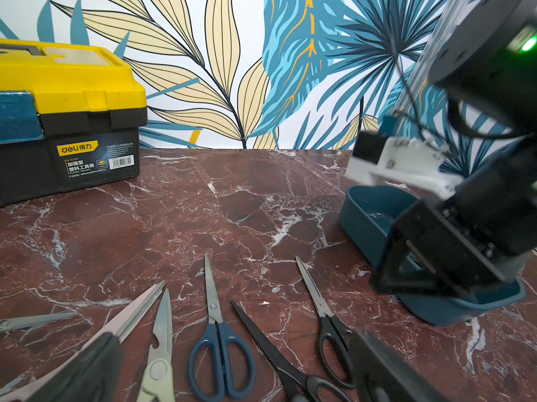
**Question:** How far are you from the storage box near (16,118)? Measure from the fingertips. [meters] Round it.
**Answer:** 0.36 m

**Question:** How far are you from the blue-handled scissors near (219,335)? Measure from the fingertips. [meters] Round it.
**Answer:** 0.19 m

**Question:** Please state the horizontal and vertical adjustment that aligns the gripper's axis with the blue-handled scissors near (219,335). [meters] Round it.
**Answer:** 0.02 m left and 0.15 m down

